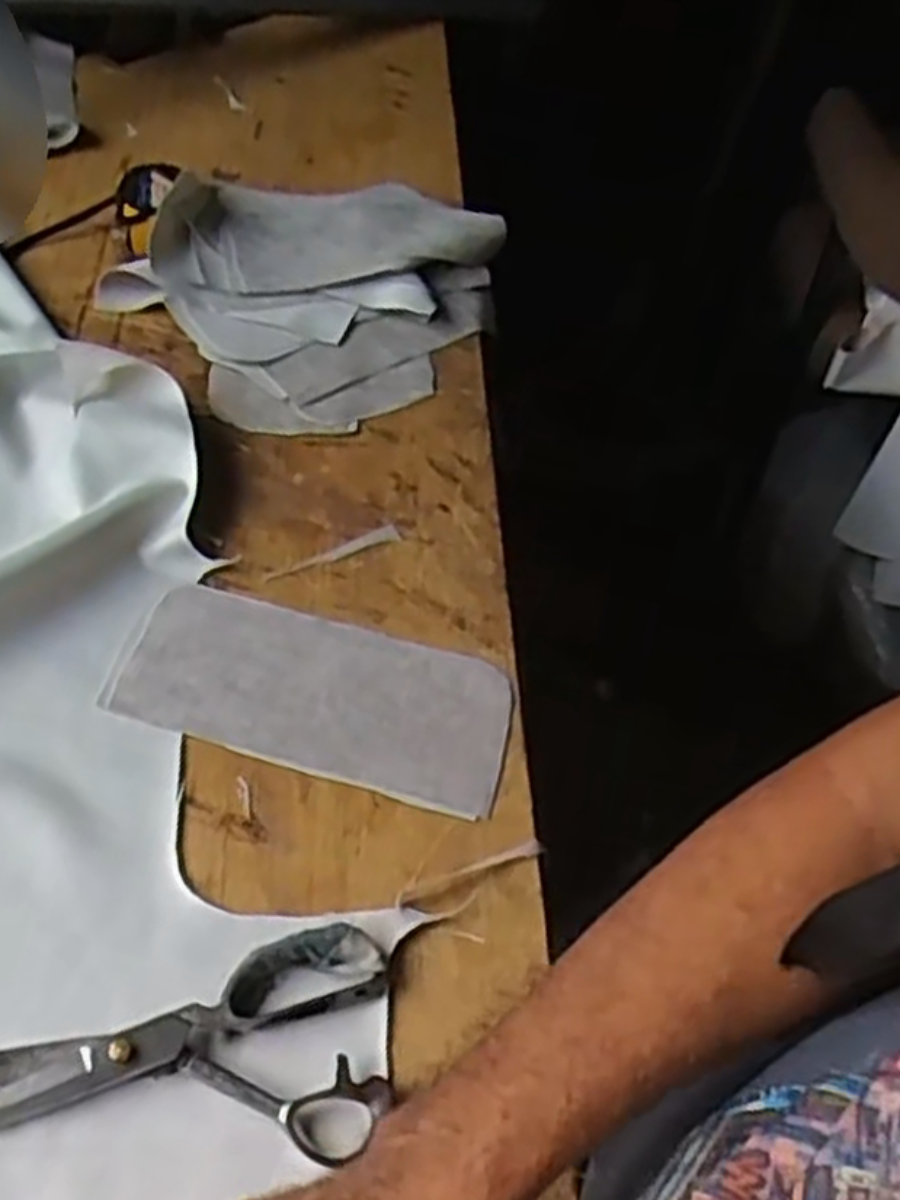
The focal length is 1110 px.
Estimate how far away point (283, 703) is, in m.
0.662
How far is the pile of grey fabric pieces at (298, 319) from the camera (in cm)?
88.4
